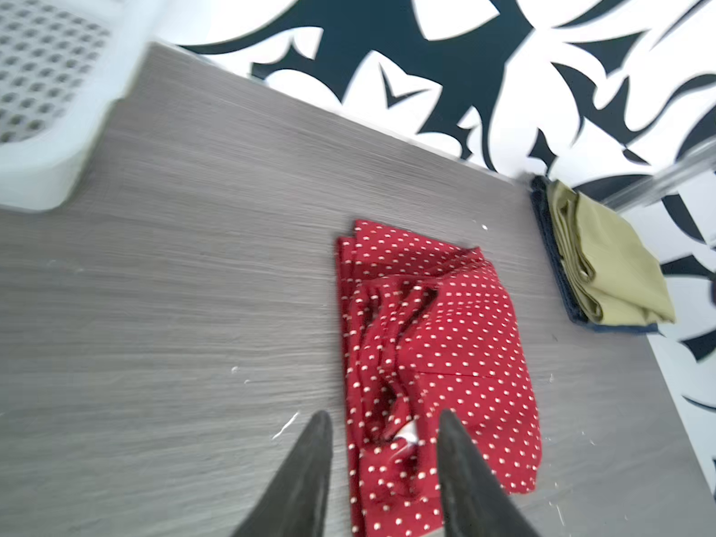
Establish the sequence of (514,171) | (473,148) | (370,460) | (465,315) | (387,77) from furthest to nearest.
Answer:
(514,171) > (473,148) > (387,77) > (465,315) > (370,460)

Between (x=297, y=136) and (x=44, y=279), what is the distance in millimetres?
243

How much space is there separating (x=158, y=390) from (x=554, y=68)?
55.0 cm

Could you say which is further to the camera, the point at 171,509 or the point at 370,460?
the point at 370,460

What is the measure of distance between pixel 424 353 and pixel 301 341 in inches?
4.47

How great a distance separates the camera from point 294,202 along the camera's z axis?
1.045 feet

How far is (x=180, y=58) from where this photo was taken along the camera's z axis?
1.043ft

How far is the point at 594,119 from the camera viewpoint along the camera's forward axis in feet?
1.51

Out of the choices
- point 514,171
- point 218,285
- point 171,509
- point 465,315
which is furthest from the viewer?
point 514,171

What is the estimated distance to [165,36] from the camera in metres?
0.34

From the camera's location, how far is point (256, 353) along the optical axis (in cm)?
25.1

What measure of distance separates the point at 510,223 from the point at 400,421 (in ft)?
1.23

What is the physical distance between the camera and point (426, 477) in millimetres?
215

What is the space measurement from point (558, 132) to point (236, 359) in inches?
22.42

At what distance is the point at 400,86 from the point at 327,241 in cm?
24.0

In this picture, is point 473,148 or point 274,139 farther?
point 473,148

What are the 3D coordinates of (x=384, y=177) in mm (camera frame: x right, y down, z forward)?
(36, -112, 391)

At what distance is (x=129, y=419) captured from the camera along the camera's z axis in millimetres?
207

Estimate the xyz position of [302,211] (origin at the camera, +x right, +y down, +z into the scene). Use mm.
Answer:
(-56, -56, 319)

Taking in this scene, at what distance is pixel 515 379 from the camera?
0.30 meters

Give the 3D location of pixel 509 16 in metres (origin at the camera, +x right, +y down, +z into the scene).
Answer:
(0.178, -0.276, 0.332)

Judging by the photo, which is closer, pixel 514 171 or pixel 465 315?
pixel 465 315

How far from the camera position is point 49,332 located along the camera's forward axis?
20.6cm
